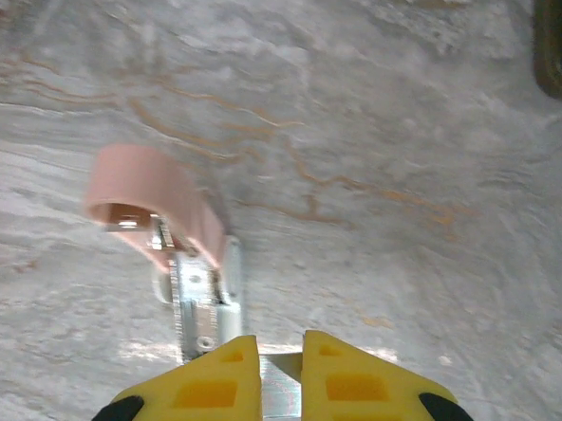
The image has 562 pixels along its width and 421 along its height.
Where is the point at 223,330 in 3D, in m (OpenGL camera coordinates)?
(-0.024, -0.051, -0.155)

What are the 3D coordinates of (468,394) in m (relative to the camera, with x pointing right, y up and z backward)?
(0.075, -0.074, -0.148)

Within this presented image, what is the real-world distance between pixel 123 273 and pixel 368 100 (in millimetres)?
125

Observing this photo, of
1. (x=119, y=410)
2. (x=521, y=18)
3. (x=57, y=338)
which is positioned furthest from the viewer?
(x=57, y=338)

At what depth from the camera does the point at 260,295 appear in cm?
15.4

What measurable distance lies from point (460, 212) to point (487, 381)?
0.225ft

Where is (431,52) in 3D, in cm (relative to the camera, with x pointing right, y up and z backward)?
(5.6, 5.9, -13.9)

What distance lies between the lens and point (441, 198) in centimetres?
14.3

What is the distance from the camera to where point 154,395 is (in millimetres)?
64

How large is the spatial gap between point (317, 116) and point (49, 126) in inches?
4.53

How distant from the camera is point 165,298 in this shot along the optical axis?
15.9 cm

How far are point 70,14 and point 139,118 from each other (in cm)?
5.2

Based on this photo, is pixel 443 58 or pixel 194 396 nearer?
pixel 194 396

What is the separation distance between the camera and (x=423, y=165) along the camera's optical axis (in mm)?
143

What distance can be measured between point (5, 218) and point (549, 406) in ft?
0.793

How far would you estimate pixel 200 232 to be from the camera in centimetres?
11.5

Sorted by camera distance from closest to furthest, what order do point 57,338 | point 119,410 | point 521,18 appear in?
point 119,410 → point 521,18 → point 57,338

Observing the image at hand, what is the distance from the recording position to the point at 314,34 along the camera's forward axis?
0.143 m

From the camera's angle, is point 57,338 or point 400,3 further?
point 57,338

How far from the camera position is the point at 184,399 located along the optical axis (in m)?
0.070

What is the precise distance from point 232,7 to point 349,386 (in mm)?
140

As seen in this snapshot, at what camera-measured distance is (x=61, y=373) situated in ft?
0.549
